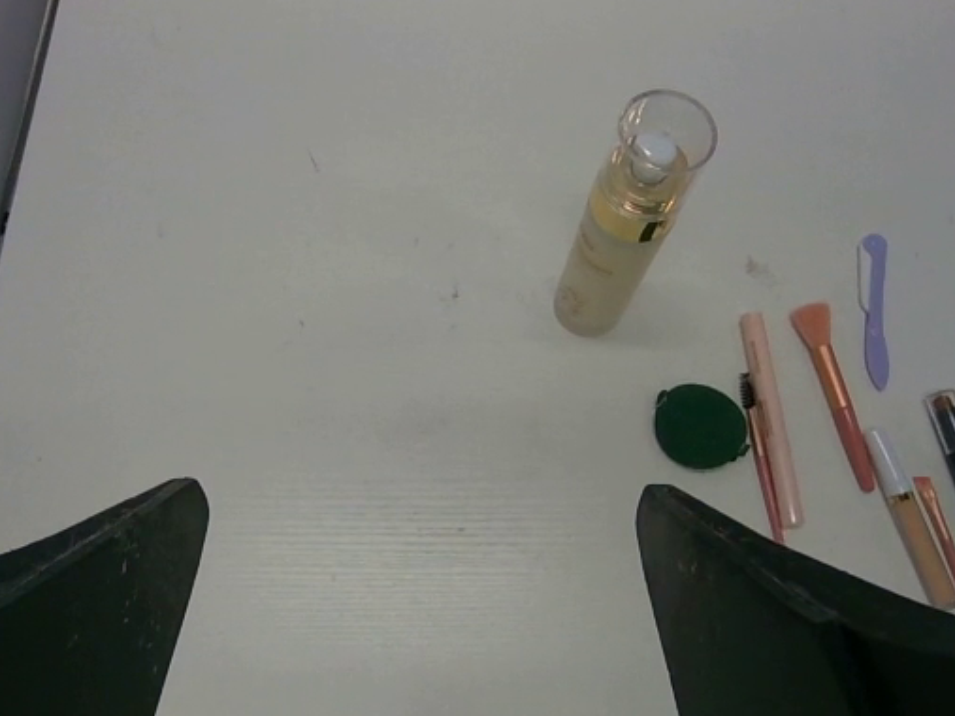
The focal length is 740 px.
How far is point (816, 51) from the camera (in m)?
0.518
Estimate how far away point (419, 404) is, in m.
0.432
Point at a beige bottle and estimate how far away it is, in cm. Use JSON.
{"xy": [667, 129], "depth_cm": 30.2}
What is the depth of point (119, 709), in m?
0.113
